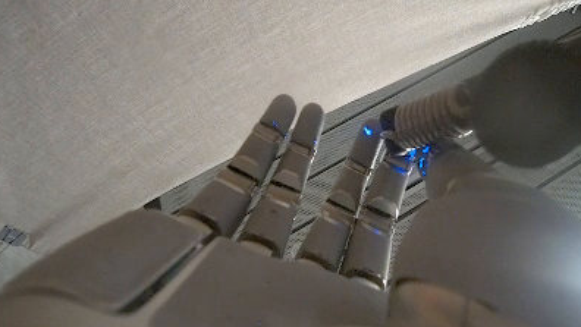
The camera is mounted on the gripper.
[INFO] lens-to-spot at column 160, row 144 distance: 73 cm
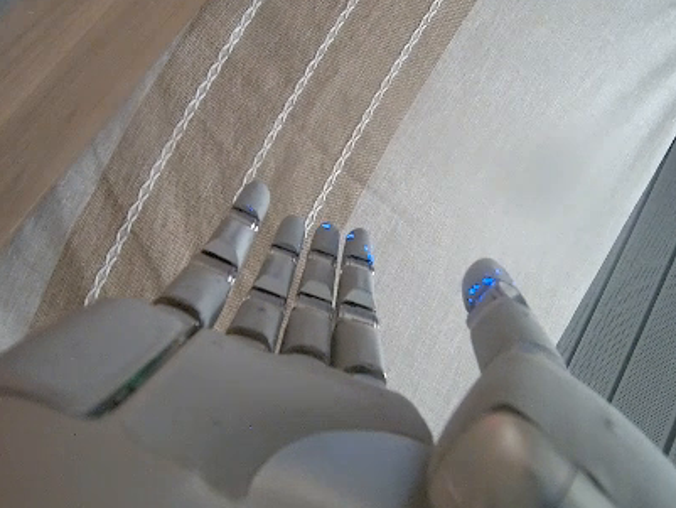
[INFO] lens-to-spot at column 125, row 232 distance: 49 cm
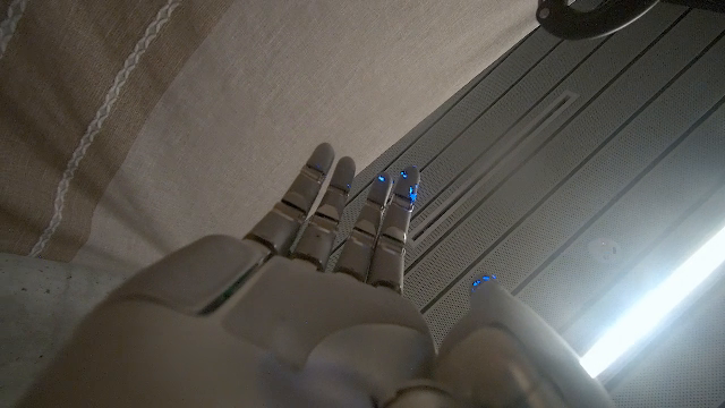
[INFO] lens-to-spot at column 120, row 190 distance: 50 cm
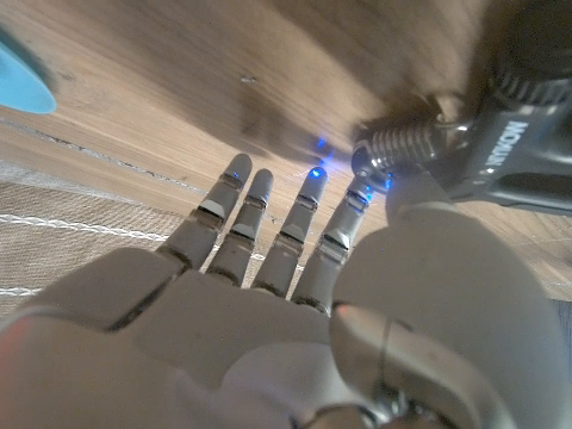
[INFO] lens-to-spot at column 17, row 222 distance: 43 cm
